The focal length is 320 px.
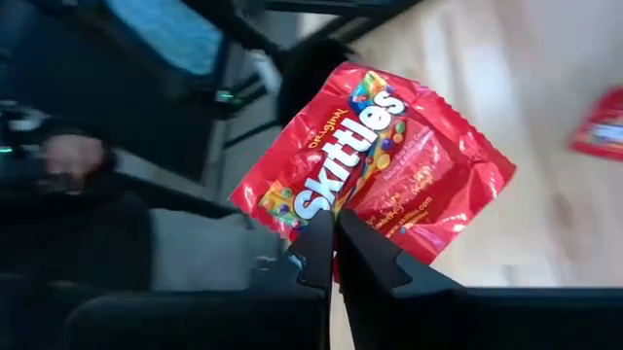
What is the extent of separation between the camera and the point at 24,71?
176.5 cm

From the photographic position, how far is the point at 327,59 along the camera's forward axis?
18.81 inches

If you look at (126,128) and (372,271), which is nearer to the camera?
(372,271)

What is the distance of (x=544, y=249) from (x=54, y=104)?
237.2cm

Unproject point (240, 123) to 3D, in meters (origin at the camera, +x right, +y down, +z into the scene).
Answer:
(-0.551, -0.392, 2.513)

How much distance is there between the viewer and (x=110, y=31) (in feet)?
6.58

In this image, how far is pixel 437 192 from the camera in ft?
0.37

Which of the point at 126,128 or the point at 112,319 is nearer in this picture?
the point at 112,319

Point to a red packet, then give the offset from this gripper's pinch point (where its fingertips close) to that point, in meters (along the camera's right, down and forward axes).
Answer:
[375, 161], offset (0.013, -0.023, 0.007)

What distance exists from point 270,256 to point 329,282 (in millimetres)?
498

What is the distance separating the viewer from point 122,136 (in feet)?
6.93

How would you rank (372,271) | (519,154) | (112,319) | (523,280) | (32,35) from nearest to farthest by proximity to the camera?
(112,319)
(372,271)
(523,280)
(519,154)
(32,35)

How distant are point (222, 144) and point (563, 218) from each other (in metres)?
2.54

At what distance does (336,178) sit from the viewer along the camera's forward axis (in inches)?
4.54

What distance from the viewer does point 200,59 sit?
258.8cm

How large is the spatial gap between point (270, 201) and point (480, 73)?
0.39 metres

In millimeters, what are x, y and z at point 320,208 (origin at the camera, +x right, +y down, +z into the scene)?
(3, 12, 106)

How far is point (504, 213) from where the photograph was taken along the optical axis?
1.090 ft
